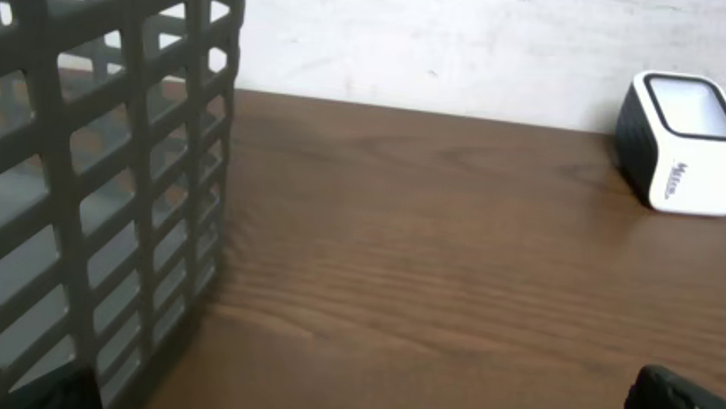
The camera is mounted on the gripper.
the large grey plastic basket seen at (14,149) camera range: 13.0 centimetres
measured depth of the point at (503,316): 34.9 centimetres
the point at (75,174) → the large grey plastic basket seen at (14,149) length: 2.4 centimetres
